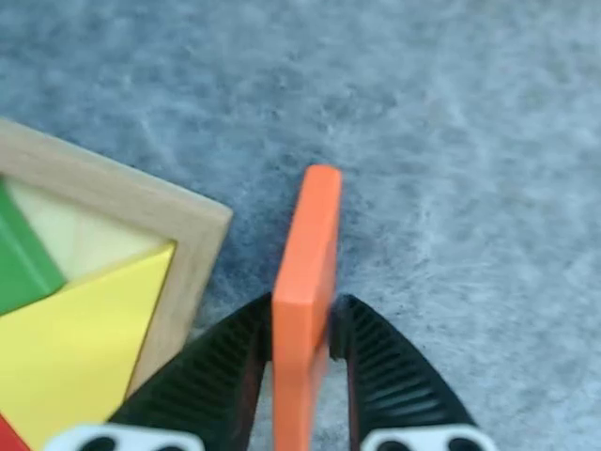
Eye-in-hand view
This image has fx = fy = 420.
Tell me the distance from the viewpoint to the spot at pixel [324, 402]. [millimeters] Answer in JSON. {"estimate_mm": 132}
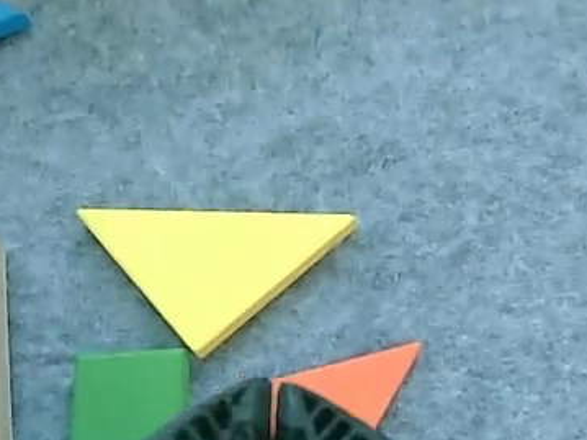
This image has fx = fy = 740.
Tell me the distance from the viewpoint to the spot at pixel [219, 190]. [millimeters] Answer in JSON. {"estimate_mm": 256}
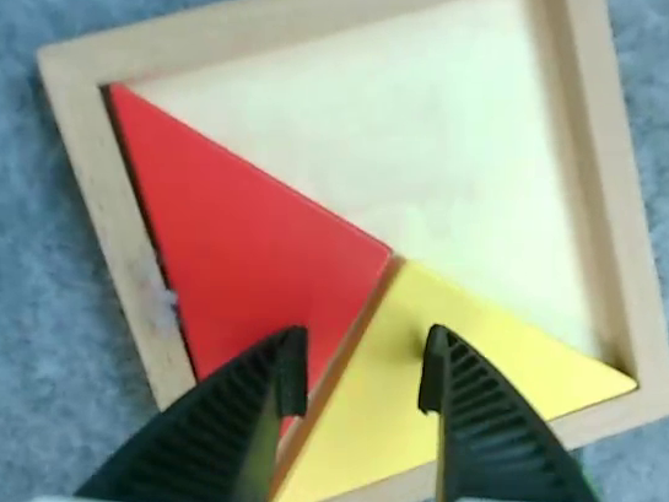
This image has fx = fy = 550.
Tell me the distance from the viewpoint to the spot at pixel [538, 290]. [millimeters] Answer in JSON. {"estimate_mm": 137}
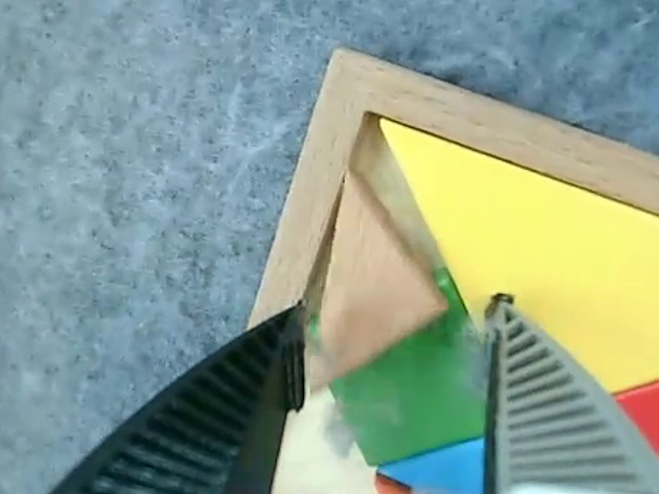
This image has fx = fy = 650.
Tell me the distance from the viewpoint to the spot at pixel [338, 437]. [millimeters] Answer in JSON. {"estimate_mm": 156}
